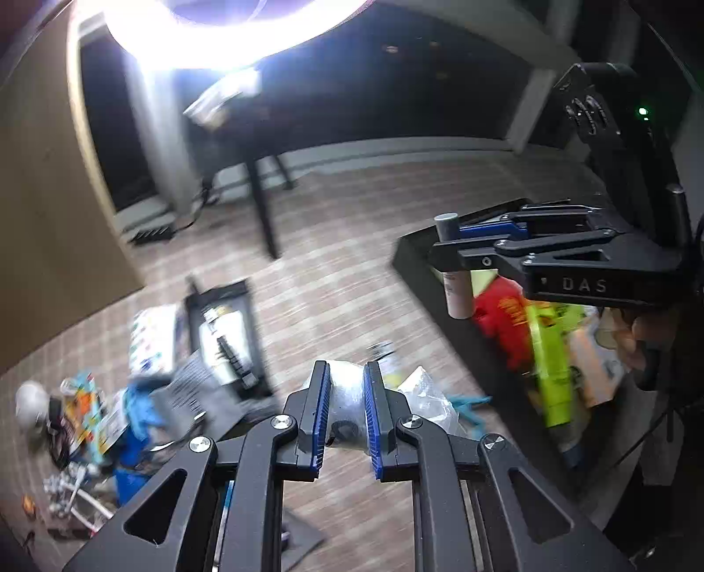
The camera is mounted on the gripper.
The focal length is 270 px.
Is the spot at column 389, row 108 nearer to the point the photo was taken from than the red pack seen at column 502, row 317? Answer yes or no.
no
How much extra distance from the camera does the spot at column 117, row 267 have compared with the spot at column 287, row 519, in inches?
2.5 in
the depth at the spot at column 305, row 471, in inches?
2.5 in
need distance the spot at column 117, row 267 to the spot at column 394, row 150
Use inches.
19.9 in
